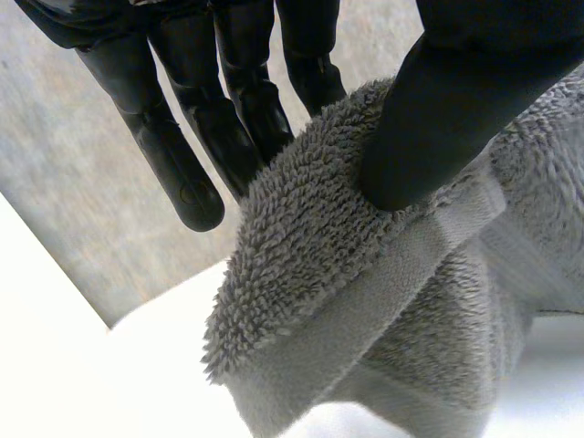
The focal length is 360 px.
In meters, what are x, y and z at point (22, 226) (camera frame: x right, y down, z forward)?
(-0.461, 0.008, 0.605)

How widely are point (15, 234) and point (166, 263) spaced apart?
0.249m

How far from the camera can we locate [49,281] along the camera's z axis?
61.2 centimetres

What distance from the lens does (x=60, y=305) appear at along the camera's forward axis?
60.2 centimetres

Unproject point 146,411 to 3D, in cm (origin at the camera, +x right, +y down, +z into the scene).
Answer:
(-17.0, 22.1, 41.3)

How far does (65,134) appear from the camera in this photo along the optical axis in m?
0.611

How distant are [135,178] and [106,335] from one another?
0.296m

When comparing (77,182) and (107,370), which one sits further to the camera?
(77,182)

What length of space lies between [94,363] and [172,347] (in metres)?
0.177

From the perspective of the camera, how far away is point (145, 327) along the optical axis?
2.020 feet

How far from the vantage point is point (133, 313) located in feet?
2.292

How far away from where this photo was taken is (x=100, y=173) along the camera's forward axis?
0.640 m

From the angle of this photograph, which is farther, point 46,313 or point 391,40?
point 391,40

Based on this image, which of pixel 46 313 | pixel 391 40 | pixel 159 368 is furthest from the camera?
pixel 391 40

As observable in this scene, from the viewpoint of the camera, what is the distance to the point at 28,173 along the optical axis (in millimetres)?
611

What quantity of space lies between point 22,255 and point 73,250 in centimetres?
8.5

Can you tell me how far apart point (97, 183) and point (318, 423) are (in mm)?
565

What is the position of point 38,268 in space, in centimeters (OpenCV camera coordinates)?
(-43.2, 7.9, 60.3)

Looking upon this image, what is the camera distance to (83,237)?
659 millimetres

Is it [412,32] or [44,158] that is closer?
[44,158]

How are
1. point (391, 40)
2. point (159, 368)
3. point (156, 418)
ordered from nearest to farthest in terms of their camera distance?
point (156, 418) → point (159, 368) → point (391, 40)

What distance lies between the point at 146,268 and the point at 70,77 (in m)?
0.361

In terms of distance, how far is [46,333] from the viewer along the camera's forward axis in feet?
1.751
